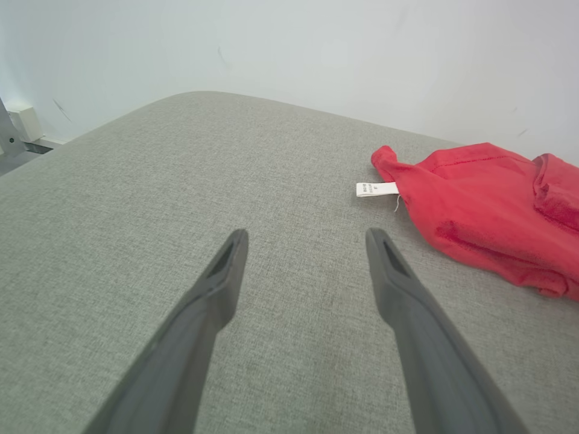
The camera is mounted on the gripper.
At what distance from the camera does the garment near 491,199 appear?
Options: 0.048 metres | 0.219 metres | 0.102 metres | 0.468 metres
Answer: 0.219 metres
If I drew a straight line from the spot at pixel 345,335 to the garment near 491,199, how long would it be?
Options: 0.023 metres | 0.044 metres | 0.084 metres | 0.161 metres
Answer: 0.161 metres
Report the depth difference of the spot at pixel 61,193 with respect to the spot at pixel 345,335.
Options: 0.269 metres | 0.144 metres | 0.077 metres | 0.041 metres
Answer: 0.077 metres
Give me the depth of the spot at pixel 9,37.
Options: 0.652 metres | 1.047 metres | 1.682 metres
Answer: 0.652 metres
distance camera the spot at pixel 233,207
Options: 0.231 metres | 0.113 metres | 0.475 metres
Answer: 0.231 metres
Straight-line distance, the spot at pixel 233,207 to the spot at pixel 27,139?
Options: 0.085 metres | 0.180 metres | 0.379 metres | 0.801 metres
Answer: 0.801 metres
